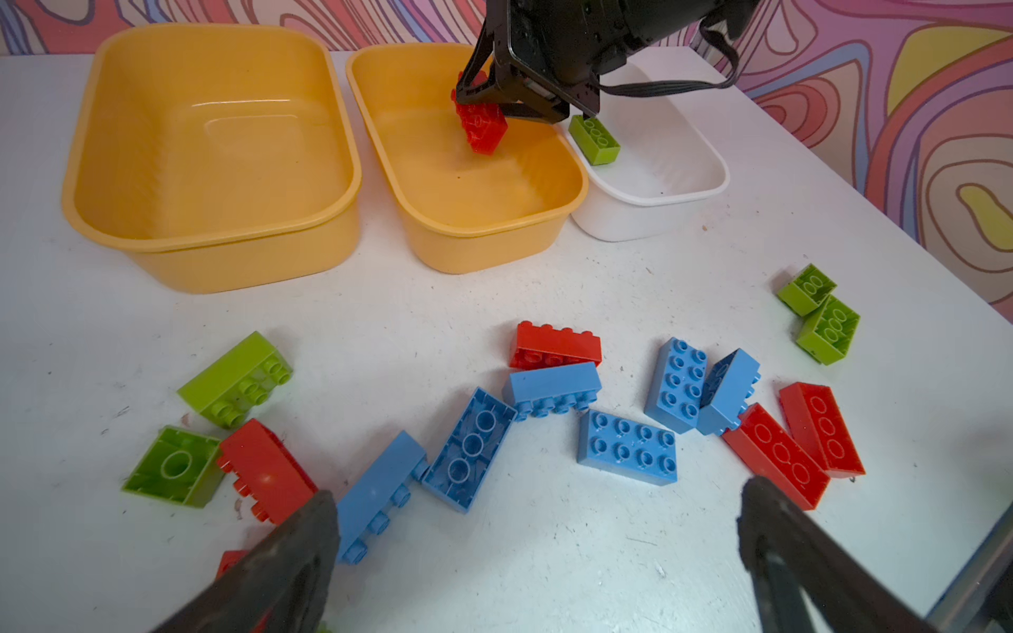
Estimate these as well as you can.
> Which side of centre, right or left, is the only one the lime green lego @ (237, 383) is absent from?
Right
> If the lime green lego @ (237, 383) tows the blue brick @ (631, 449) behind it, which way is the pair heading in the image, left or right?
Left
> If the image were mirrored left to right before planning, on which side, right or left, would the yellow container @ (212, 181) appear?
Right
